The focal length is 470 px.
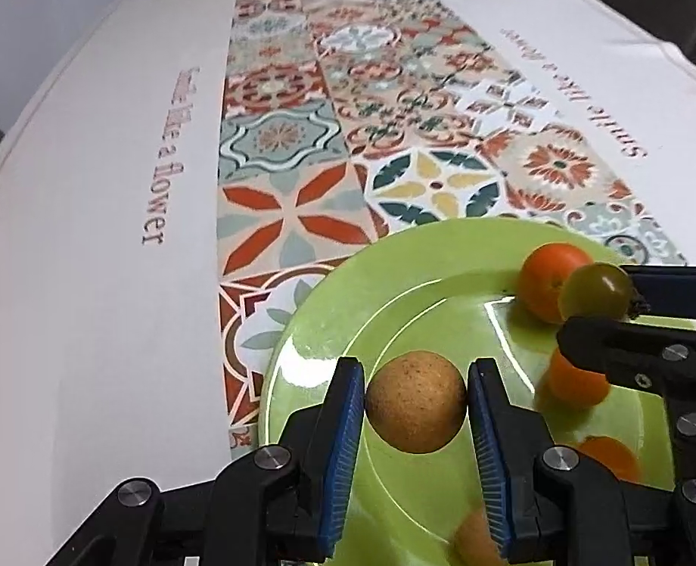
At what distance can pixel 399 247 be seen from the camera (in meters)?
0.246

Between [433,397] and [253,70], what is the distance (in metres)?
0.431

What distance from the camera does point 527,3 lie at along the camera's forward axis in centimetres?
56.3

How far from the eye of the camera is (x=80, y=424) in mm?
216

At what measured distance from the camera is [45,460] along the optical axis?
20.2 centimetres

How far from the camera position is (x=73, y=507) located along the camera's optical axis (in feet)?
0.613

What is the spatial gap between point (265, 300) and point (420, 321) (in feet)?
0.286

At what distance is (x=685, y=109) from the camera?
1.217 feet

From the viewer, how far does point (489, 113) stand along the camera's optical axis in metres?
0.363

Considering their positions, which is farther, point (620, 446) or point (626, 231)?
point (626, 231)

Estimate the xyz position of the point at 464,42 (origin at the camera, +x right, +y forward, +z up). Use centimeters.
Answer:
(12.4, 46.1, 27.0)

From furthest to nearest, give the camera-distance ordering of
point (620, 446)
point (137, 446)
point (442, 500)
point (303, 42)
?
point (303, 42) > point (137, 446) > point (442, 500) > point (620, 446)

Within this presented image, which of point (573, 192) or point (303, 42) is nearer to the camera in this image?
point (573, 192)

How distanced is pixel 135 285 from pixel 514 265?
227 millimetres

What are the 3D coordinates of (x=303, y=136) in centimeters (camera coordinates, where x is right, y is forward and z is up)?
(-3.7, 35.6, 11.5)

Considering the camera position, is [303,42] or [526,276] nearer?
[526,276]

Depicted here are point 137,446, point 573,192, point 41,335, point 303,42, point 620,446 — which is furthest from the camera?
point 303,42

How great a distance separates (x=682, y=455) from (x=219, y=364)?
0.211 meters

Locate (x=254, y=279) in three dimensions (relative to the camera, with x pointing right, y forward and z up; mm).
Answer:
(-55, 269, 2)

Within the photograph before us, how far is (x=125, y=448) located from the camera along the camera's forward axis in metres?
0.208

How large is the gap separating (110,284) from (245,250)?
0.095 meters

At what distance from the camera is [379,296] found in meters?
0.233

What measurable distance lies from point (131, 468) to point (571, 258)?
24.0cm
